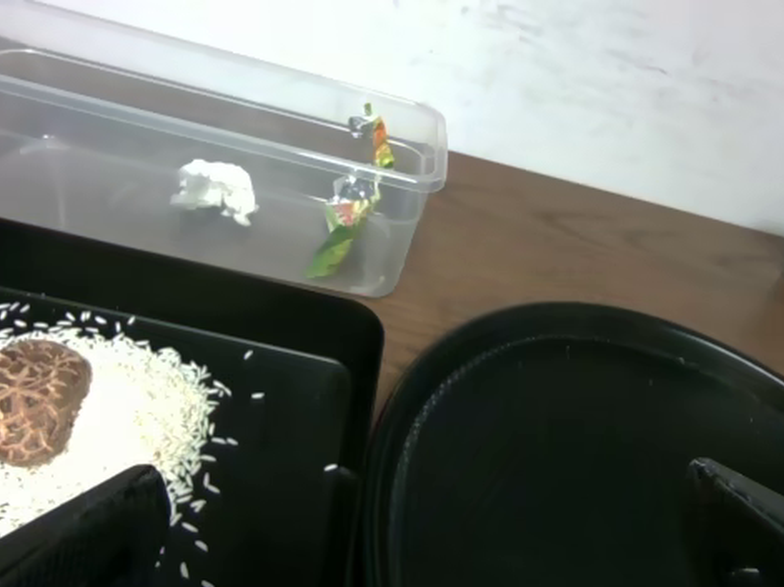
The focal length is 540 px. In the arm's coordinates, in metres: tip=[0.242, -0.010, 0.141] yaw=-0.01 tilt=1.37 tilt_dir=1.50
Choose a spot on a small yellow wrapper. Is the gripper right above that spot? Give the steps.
Small yellow wrapper: pixel (345, 210)
Spot straight below the gripper: below the image
Error right in the image ~ -0.024 m
Error up in the image ~ 0.236 m
Image right, in the arm's axes = (cos(yaw), sin(yaw)) = (cos(-0.01), sin(-0.01)) = (1.000, -0.010)
Image up, in the arm's axes = (-sin(yaw), cos(yaw)) = (0.010, 1.000)
Move = error right * image right + error up * image up = -0.024 * (1.000, -0.010) + 0.236 * (0.010, 1.000) = (-0.022, 0.236) m
Target = tip + move = (0.242, -0.010) + (-0.022, 0.236) = (0.220, 0.226) m
Length of the move = sqrt((-0.022)**2 + 0.236**2) = 0.237 m
Lined up (within 0.02 m)? 0.237 >= 0.02, so no
